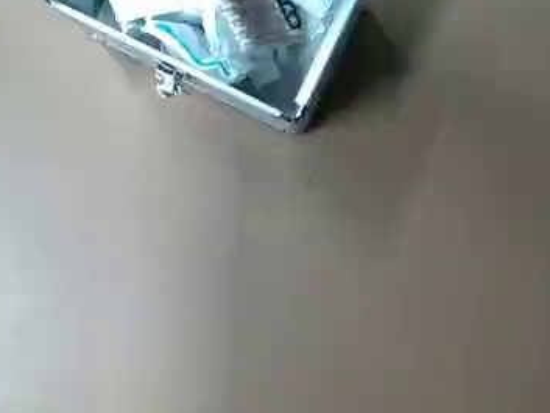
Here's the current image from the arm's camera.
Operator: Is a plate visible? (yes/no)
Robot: no
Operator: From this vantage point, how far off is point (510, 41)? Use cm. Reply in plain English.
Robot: Looks like 63.9 centimeters.
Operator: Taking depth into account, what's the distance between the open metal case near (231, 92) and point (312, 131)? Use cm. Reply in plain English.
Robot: About 13.6 centimeters, straight-line.
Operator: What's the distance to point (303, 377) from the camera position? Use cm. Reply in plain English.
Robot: Roughly 65.4 centimeters.
